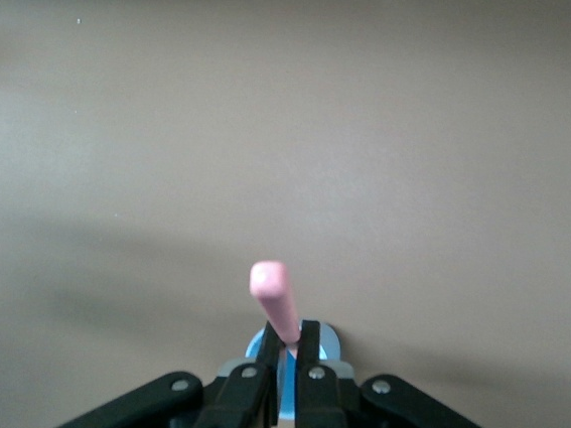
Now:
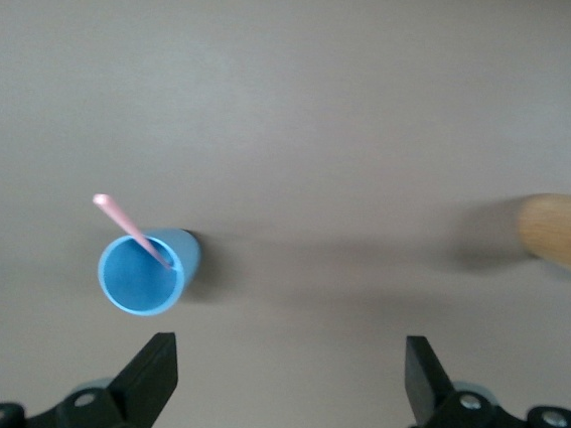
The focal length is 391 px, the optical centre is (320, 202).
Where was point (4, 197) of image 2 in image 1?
[168, 267]
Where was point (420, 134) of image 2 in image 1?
out of view
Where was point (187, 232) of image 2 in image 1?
[330, 327]
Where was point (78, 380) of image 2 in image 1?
out of view
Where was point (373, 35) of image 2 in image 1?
[554, 130]
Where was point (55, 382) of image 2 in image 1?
out of view
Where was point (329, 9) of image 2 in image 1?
[504, 104]
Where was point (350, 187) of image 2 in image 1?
[523, 299]
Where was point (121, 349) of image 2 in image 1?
out of view
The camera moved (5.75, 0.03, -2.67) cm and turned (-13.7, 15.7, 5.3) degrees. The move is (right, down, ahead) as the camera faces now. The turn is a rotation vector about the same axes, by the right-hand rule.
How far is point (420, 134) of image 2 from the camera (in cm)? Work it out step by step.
In image 1: out of view, so can't triangulate
Depth by eye ~ 46.6 cm
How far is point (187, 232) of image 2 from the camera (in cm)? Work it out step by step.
In image 1: (330, 327)
Lens distortion: small
Corrected for the turn = (330, 327) rotated by (13.7, -15.7, -5.3) degrees = (230, 235)
Shift in x = 230 - 187 = 43 px
Pixels from centre = 230 - 320 = -90 px
Depth = (focal length * move right - pixels from centre * move ahead) / shift = (391 * 5.75 - (-90) * (-2.67)) / 43 = (2248.25 - 240.3) / 43 = 2007.95 / 43 = 46.7 cm
